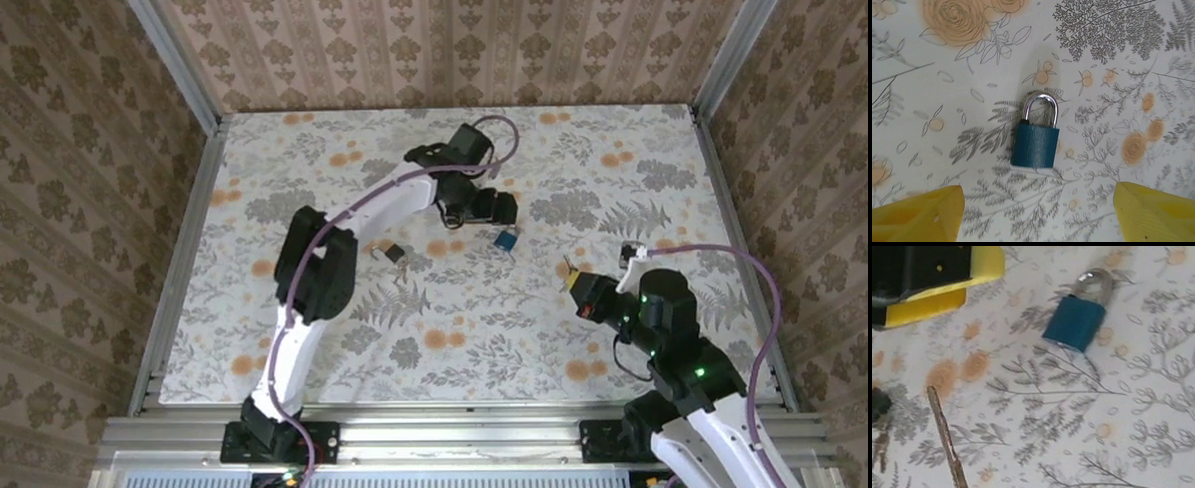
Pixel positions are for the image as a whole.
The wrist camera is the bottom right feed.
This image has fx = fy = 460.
> I want to know how far the surface at (911, 398) is from the camera. Measure in centimeters. Tell me briefly.
42.6cm or so.
> Taking the surface at (1017, 371) as the closer one, how much farther is the surface at (876, 378) in centimeters? Answer in a sentence.
It's 11.7cm farther away.
> please estimate depth for the surface at (1116, 280)
Measure in centimeters. Answer in a sentence.
Its depth is about 33.8cm.
